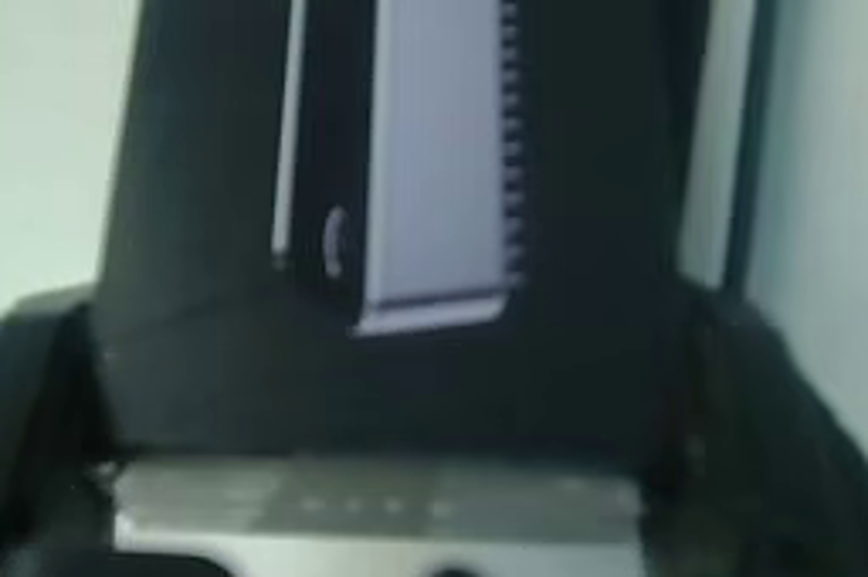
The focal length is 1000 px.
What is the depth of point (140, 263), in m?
0.098
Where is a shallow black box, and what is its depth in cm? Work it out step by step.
Position in the image: (391, 201)
Endpoints: (139, 37), (658, 55)
Size in pixels = √((658 - 139)² + (55 - 37)²) = 519 px
Real size ≈ 5.4 cm
Distance = focal length · real size / size in pixels = 1000 · 5.4 / 519 = 10.4 cm
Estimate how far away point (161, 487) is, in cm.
10.0
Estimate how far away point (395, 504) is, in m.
0.101
